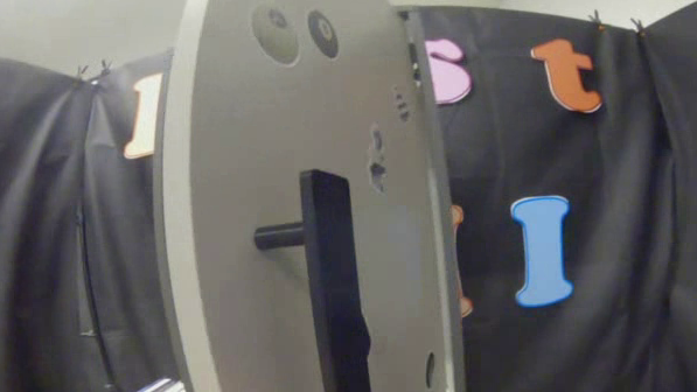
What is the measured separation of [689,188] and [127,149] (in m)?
1.583

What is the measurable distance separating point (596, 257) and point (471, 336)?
0.407 metres

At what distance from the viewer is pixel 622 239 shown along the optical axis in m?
0.801

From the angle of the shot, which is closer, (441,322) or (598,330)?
(441,322)

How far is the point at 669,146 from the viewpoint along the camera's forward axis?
2.650 feet

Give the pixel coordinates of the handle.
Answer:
(339, 329)

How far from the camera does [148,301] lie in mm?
923

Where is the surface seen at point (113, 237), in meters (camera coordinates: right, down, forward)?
(-0.690, 0.090, 0.972)

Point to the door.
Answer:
[246,317]

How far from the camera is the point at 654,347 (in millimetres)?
742

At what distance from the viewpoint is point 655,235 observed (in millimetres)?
788

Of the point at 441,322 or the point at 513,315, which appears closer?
the point at 441,322

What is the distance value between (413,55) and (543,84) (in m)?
0.616

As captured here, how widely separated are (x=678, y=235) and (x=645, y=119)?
15.17 inches

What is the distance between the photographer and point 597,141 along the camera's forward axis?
33.93 inches

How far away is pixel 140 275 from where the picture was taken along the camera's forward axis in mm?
939

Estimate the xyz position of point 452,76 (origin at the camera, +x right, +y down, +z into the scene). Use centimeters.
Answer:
(24.9, -36.6, 92.4)

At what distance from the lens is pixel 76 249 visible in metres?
0.955

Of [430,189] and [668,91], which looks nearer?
[430,189]
